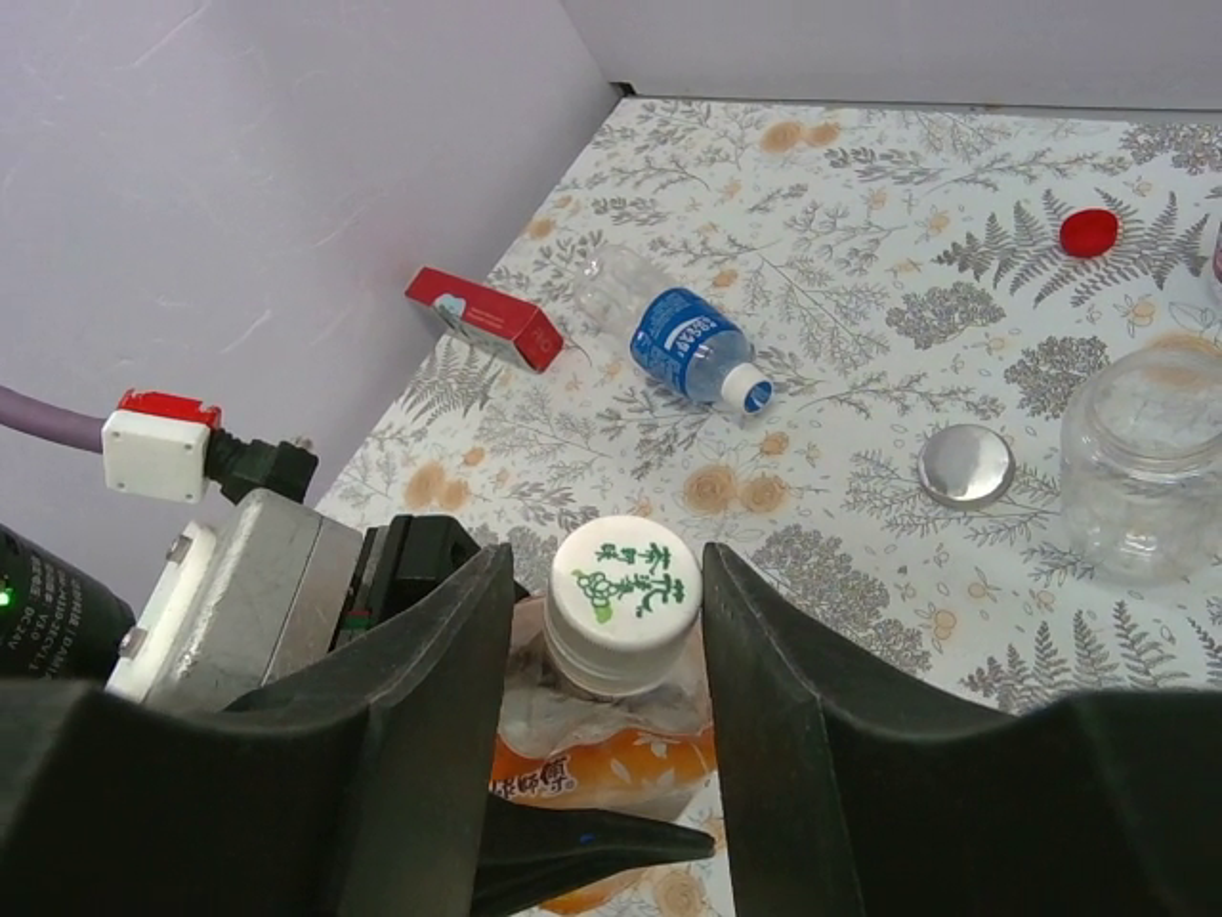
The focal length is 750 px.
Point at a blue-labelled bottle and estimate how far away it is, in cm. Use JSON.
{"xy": [680, 339], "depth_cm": 53.2}
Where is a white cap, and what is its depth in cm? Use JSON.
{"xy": [625, 583], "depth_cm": 14.1}
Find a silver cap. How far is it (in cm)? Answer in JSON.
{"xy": [965, 463], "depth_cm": 44.8}
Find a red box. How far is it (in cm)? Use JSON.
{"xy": [493, 319], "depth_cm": 66.8}
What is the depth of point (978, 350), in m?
0.485
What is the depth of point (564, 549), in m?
0.145
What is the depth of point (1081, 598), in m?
0.391
